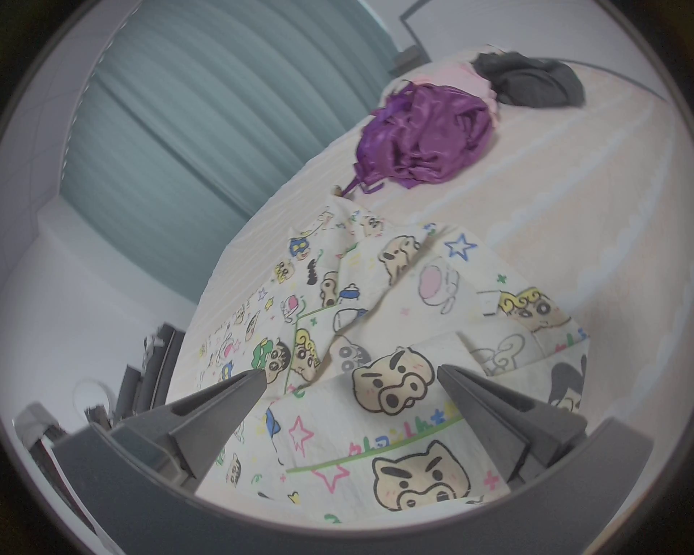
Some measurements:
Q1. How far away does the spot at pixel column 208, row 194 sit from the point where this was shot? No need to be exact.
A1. 127 centimeters

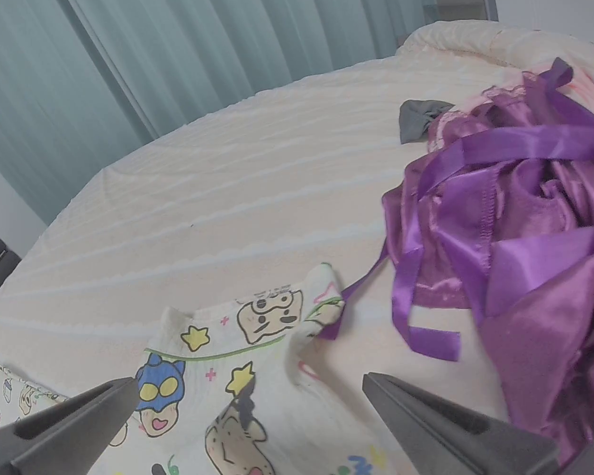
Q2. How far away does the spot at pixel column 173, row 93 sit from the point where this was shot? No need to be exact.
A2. 106 centimeters

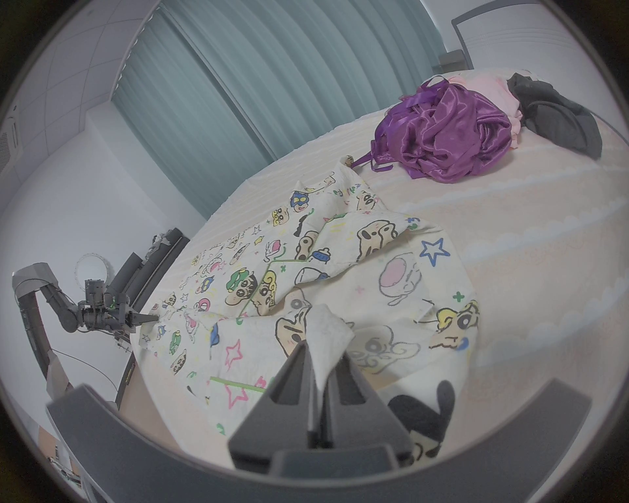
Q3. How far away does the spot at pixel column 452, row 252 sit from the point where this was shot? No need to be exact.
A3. 11 centimeters

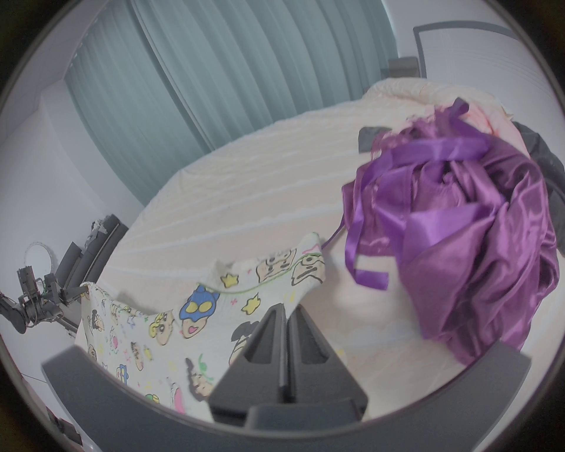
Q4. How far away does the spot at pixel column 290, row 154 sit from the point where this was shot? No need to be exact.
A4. 38 centimeters

